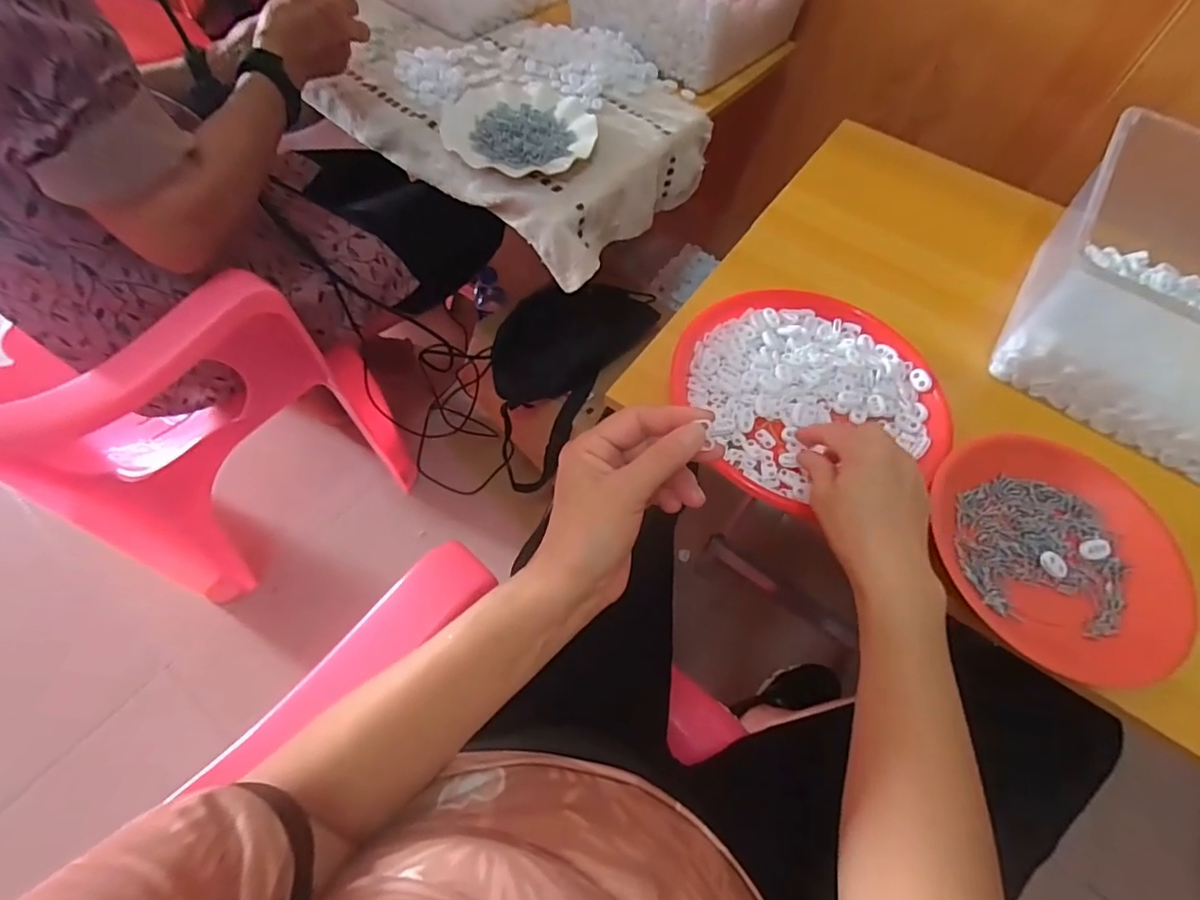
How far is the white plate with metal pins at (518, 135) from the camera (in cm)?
68.4
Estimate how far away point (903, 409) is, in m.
0.478
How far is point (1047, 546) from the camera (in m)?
0.428
